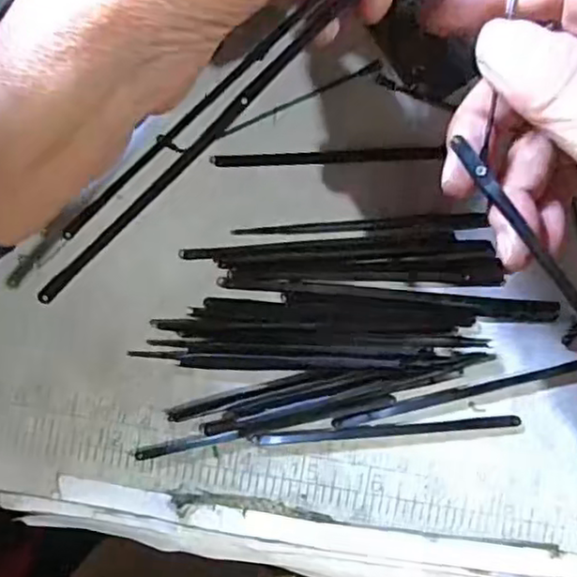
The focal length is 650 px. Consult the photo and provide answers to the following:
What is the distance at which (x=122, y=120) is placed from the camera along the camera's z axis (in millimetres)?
197

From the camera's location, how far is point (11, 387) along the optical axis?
240mm

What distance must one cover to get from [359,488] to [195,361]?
0.080 m

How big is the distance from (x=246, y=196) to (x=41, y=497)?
141mm

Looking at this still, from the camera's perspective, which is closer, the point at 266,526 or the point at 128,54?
the point at 128,54

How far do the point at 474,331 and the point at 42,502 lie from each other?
0.178 metres

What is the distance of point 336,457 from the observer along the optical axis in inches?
9.68

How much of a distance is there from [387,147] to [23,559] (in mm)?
442

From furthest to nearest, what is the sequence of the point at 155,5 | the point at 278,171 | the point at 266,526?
the point at 278,171 → the point at 266,526 → the point at 155,5

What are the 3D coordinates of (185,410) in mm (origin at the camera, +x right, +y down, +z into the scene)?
(-40, 47, 244)

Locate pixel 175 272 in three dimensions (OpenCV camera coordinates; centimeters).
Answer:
(-4.3, -0.6, 24.9)

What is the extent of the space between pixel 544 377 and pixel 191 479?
5.48 inches

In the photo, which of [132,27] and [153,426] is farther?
[153,426]

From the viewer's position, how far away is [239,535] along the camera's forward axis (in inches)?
9.19

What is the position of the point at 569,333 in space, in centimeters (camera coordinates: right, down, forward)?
(10.5, 1.8, 25.5)

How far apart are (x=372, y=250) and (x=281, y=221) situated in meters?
0.036

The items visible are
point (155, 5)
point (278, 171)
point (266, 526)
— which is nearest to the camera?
point (155, 5)

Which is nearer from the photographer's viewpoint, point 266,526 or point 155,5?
point 155,5

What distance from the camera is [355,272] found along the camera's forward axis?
254mm

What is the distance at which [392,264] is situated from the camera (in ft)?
0.841

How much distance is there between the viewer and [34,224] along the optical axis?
195 millimetres

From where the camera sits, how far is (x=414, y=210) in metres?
0.260

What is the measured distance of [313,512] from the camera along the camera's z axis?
0.795 feet
